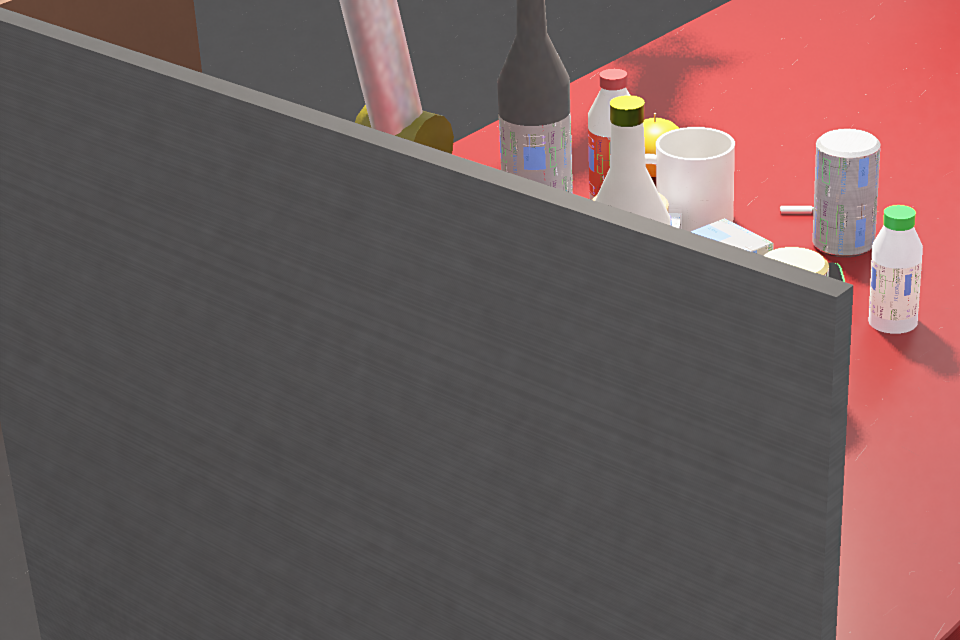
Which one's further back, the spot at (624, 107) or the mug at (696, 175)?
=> the mug at (696, 175)
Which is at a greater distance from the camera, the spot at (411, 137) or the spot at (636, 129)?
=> the spot at (411, 137)
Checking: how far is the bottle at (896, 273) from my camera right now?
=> 1.99 m
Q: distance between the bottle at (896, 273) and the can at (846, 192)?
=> 0.16 m
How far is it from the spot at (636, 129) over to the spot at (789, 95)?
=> 0.80 m
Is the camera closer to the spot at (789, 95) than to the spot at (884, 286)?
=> no
